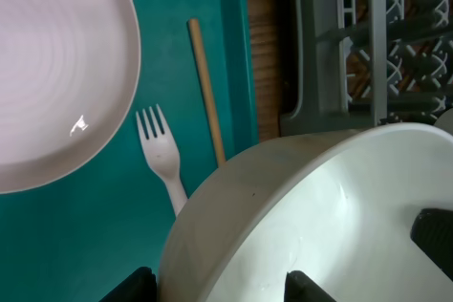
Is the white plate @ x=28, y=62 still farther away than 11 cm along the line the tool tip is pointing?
yes
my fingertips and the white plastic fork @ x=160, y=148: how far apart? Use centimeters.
approximately 15.7 cm
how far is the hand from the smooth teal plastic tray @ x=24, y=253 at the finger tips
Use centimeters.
approximately 19.7 cm
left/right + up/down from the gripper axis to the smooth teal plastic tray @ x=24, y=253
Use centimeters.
left by 14.5 cm / down by 8.1 cm
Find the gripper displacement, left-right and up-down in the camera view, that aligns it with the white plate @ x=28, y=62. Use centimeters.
left by 12.7 cm / up by 4.8 cm
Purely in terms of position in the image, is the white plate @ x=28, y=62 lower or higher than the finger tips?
higher
